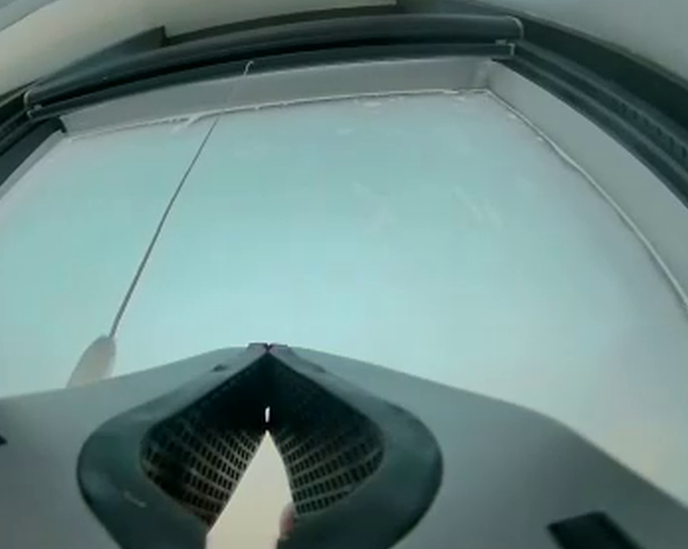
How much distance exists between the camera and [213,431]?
0.260 feet

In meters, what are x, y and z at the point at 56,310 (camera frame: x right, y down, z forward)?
(-0.220, 0.043, 0.172)

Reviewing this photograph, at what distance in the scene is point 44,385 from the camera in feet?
0.455

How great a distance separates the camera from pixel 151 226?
0.232 meters

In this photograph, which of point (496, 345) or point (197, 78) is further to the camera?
point (197, 78)

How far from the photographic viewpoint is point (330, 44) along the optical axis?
1.038 feet

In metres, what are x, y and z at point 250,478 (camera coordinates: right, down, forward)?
(-0.039, 0.101, 0.133)

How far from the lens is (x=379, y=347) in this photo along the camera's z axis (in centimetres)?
17.8

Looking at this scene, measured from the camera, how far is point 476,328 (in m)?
0.185

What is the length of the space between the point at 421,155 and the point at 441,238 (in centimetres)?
11.7

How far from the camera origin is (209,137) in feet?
1.093

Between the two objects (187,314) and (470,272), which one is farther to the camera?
(470,272)

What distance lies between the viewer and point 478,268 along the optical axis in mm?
211

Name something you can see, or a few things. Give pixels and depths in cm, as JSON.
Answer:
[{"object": "small pale toggle", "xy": [86, 361], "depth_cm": 15.4}]

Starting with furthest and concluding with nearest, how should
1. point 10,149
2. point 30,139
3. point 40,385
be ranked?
1. point 30,139
2. point 10,149
3. point 40,385

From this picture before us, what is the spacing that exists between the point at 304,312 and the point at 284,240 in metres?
0.065

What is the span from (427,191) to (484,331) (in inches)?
5.24

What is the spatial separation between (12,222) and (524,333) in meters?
0.516
